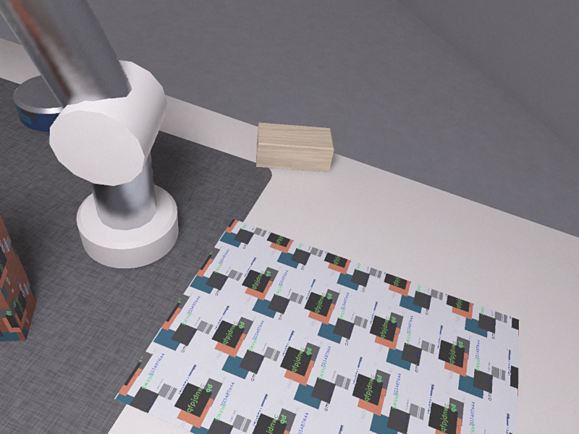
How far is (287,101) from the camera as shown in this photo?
237.3 cm

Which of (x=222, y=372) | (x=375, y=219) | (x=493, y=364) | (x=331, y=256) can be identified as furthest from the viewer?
(x=375, y=219)

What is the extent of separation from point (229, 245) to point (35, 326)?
0.181 meters

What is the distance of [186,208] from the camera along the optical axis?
506mm

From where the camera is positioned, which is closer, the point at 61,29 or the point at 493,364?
the point at 61,29

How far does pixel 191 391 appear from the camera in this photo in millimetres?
369

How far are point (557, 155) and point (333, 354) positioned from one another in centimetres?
233.4

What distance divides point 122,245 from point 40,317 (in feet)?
0.285

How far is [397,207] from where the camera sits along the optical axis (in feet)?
1.800

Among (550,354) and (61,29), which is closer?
(61,29)

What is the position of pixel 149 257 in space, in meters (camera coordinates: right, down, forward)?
(-0.128, 0.037, 0.439)

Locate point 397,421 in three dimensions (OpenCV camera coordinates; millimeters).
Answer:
(84, 158, 372)

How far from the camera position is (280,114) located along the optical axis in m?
2.285

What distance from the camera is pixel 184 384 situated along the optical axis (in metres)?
0.372

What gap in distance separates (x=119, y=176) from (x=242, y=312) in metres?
0.157

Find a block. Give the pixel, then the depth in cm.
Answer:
(294, 147), 54.8 cm

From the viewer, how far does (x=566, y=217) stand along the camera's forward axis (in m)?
2.000

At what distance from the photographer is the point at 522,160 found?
2258mm
